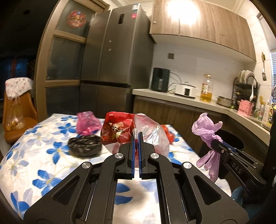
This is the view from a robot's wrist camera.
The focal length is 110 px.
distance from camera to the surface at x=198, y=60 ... 1.210m
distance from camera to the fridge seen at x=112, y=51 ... 0.931m
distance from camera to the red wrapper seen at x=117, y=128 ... 0.135m
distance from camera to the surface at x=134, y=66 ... 0.985m
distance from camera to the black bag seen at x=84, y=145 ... 0.261m
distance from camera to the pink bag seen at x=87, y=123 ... 0.379m
